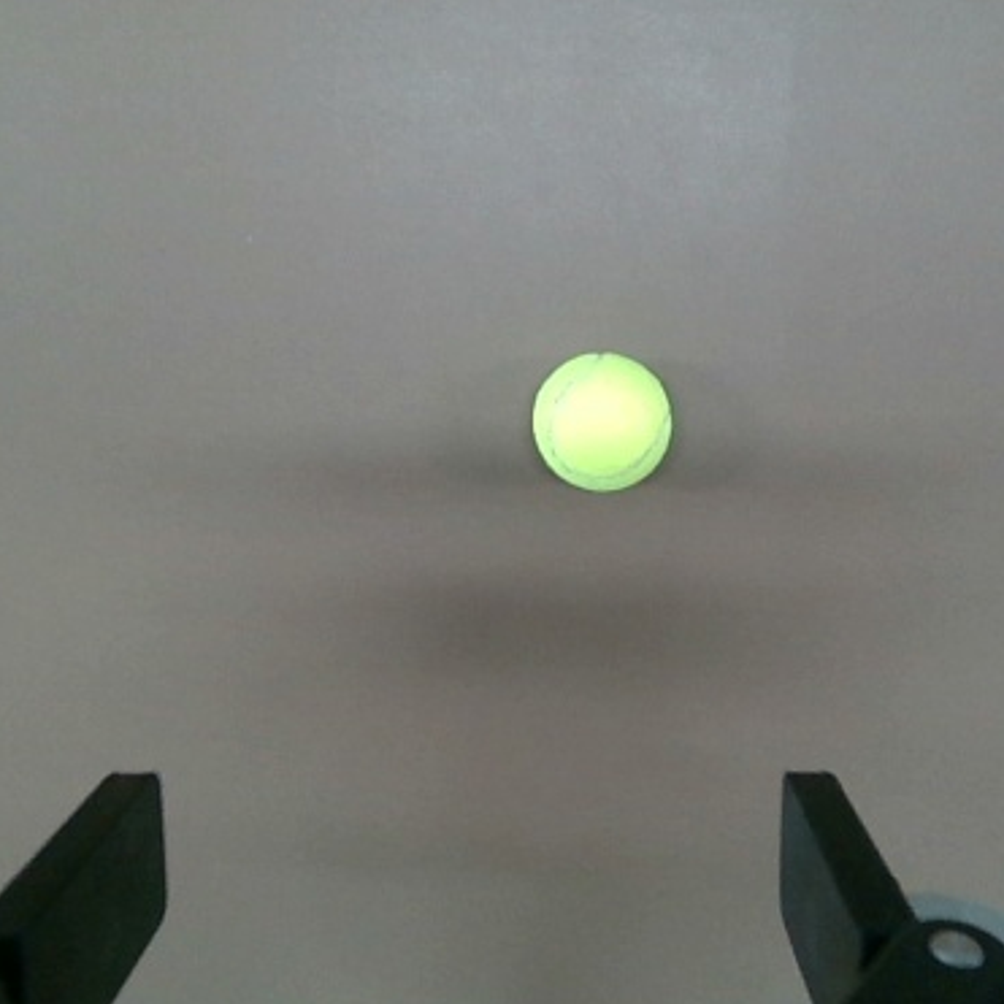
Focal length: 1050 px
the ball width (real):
7 cm
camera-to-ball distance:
48 cm
